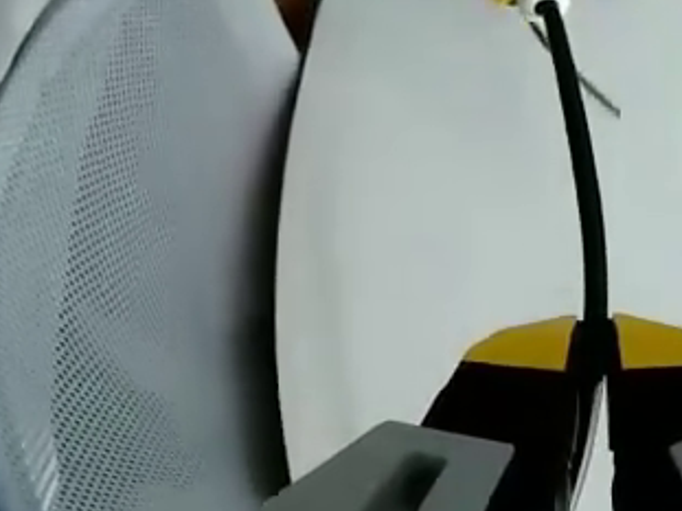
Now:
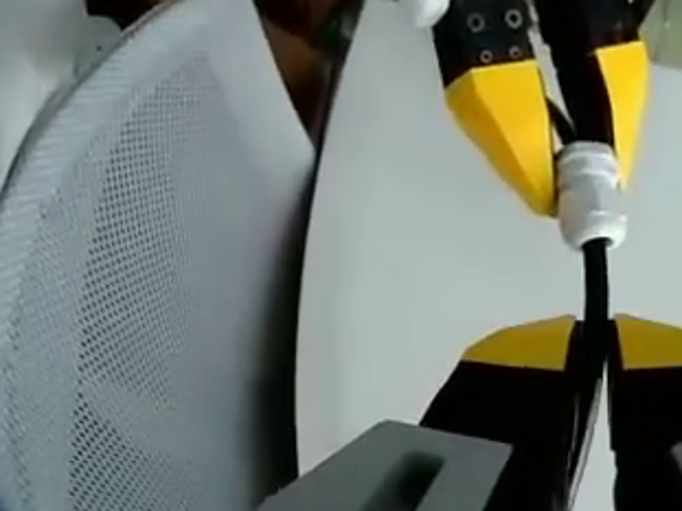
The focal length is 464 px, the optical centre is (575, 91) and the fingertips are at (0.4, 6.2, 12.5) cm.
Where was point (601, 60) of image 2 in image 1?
out of view
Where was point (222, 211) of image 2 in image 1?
[208, 106]
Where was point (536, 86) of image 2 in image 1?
out of view
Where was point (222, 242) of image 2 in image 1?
[209, 141]
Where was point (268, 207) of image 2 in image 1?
[253, 106]
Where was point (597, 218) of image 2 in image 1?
out of view
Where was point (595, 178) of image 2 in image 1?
out of view
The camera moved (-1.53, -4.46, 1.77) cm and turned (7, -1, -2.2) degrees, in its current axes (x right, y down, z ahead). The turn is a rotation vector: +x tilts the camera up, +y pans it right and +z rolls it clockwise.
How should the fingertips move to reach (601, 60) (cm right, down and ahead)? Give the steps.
Match in image 1: out of view, so can't triangulate
Depth by eye ≈ 14.9 cm
Right of the camera = (x − centre x) × depth ÷ focal length = (601 − 575) × 14.9 ÷ 464 = 0.8 cm
Down from the camera = (y − centre y) × depth ÷ focal length = (60 − 91) × 14.9 ÷ 464 = -1.0 cm
From the fingertips = (right, down, depth) − fingertips = (0.8, -1.0, 14.9) − (0.4, 6.2, 12.5) = (0.4, -7.2, 2.4) cm
Between the fingers? no
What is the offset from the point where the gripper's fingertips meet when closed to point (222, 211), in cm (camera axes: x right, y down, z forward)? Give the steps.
Match in image 1: (208, 106)
Lens distortion: too large to triangulate
Depth by eye ≈ 21.0 cm
Right of the camera ≈ -21.0 cm
Down from the camera ≈ 7.1 cm
From the fingertips = (right, down, depth) − fingertips = (-21.0, 7.1, 21.0) − (0.4, 6.2, 12.5) = (-21.4, 0.9, 8.5) cm
Between the fingers? no
